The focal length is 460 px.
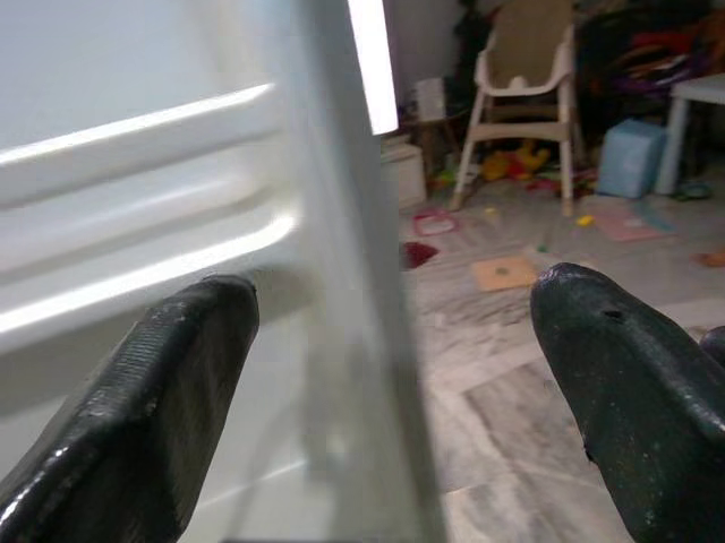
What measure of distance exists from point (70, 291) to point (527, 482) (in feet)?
3.213

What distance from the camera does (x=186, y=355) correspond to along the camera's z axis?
67mm

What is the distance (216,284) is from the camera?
88 millimetres

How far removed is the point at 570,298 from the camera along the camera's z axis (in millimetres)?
87

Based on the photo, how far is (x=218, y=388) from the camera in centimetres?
8.0

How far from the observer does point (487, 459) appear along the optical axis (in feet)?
3.229

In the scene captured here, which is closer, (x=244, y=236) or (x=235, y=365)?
(x=235, y=365)

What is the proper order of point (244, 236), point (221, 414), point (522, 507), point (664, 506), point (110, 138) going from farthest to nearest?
point (522, 507), point (244, 236), point (110, 138), point (221, 414), point (664, 506)

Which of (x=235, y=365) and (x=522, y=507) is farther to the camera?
(x=522, y=507)

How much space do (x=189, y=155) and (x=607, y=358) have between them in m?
0.135

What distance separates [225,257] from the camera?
0.574 feet

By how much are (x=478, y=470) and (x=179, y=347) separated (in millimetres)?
1024

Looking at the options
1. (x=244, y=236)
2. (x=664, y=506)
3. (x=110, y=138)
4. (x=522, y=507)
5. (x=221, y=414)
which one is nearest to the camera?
(x=664, y=506)

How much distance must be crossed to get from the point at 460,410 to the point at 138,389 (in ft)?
3.700

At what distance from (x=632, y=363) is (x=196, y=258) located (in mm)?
147

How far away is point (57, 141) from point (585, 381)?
0.511ft

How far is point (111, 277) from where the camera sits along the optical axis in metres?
0.152

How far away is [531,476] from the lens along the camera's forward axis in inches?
36.78

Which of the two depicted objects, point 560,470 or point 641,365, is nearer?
point 641,365

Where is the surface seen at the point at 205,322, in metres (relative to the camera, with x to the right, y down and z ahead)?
(-0.026, 0.009, 0.075)

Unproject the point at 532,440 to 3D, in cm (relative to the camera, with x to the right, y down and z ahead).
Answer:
(36.4, 37.2, 100.3)

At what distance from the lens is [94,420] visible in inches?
2.18

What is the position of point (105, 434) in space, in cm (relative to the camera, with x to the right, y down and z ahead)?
(-3.1, 2.0, 5.4)
